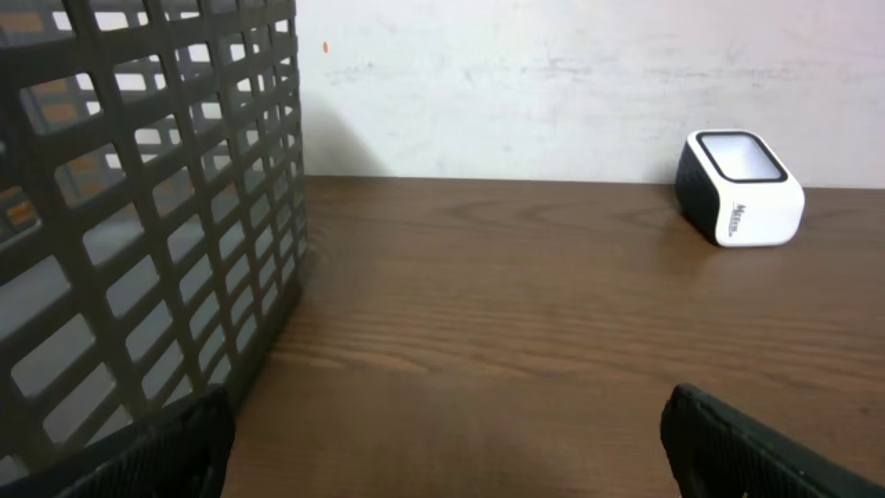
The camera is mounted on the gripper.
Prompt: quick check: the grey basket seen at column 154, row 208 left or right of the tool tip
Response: With respect to the fingers, the grey basket seen at column 154, row 208 is located on the left.

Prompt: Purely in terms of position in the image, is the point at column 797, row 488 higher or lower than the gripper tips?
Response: In the image, the point at column 797, row 488 appears lower than the gripper tips.

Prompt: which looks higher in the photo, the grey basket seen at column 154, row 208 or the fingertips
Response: In the photo, the grey basket seen at column 154, row 208 appears higher than the fingertips.

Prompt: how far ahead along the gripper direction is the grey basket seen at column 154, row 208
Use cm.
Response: Measured along the approach axis, the fingertips are short of the grey basket seen at column 154, row 208 by 9.4 cm.

